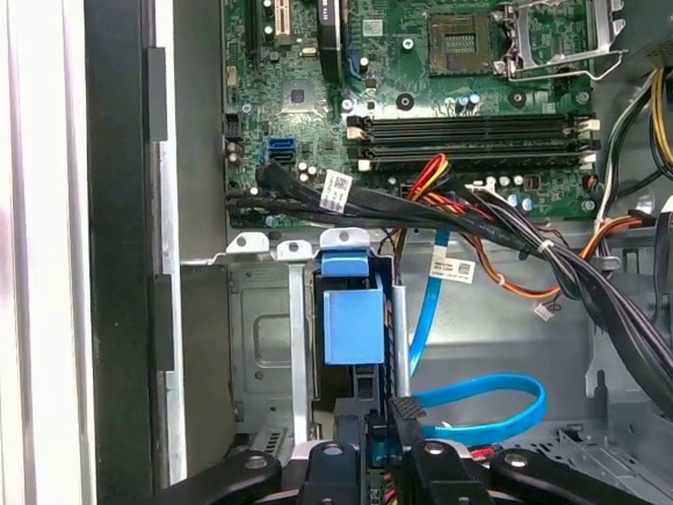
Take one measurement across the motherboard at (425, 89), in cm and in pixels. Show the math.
True span ≈ 24.2 cm
Endpoints: (225, 89), (591, 89)
Apparent span = 591 − 225 = 366 px
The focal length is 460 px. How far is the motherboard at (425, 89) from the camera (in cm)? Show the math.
Depth = focal length × true span ÷ apparent span = 460 × 24.2 ÷ 366 = 30.4 cm
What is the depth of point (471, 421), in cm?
31.5
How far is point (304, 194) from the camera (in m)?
0.239
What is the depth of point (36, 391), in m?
0.321
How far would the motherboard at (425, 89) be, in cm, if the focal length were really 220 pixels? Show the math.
Depth = focal length × true span ÷ apparent span = 220 × 24.2 ÷ 366 = 14.5 cm
